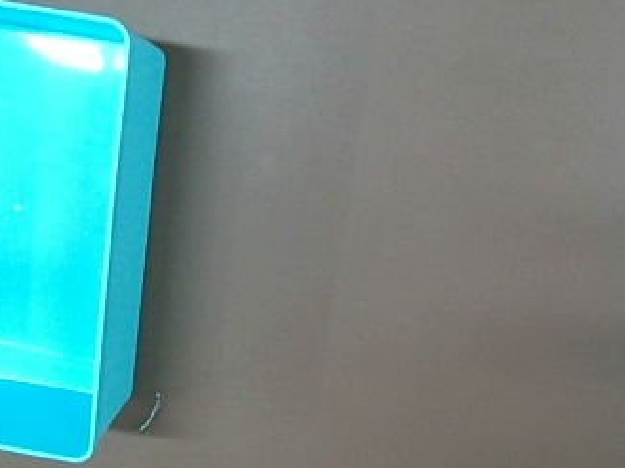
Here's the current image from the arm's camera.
Q1. how far away is pixel (180,225) from the camera in this shot
(A) 39 cm
(B) 63 cm
A1. B

Q2. Please report the distance between the lens and pixel (326,307).
(A) 62 cm
(B) 129 cm
(C) 30 cm
A2. A

Q3. Distance of pixel (195,61) from the lens?
(A) 40 cm
(B) 61 cm
(C) 26 cm
A3. B

Q4. At what distance from the camera does pixel (151,440) appear?
(A) 66 cm
(B) 37 cm
A4. A

Q5. Find the depth of pixel (143,288).
(A) 64 cm
(B) 111 cm
A5. A

Q6. How much distance separates the camera from pixel (364,147)?
(A) 93 cm
(B) 60 cm
A6. B

Q7. Is pixel (561,115) nearer than 30 cm to the camera or not?
(A) Yes
(B) No
A7. B

